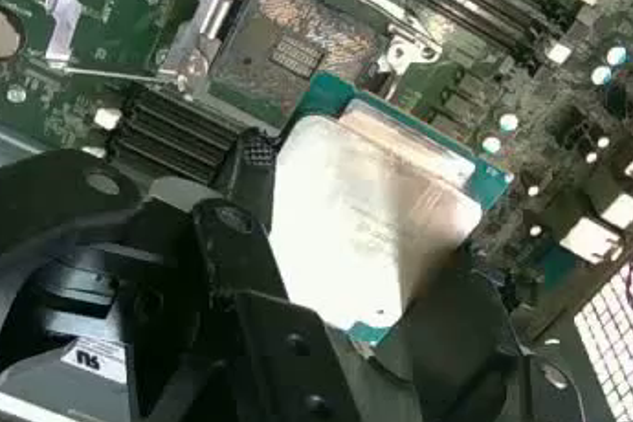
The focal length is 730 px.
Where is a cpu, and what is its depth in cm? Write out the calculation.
Position in the image: (375, 224)
Edges: (276, 163), (439, 259)
Apparent size = sqrt((439 - 276)^2 + (259 - 163)^2) = 189 px
Physical size: about 3.9 cm
Distance = focal length * physical size / apparent size = 730 * 3.9 / 189 = 15.1 cm
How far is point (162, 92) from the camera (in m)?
0.31
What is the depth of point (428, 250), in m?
0.15
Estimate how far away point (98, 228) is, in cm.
9.6
